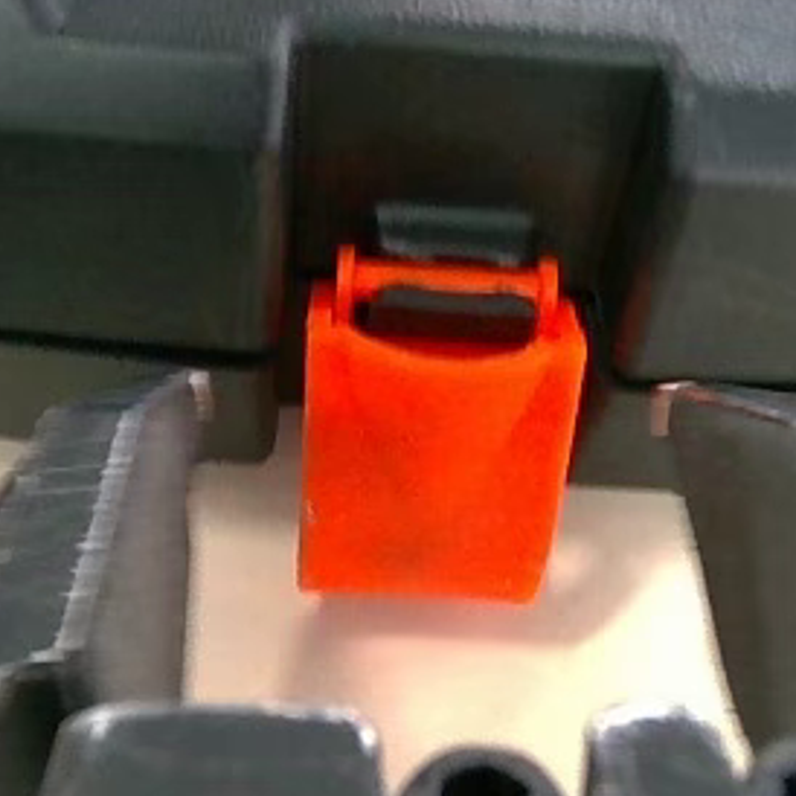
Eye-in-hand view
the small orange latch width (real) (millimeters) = 28
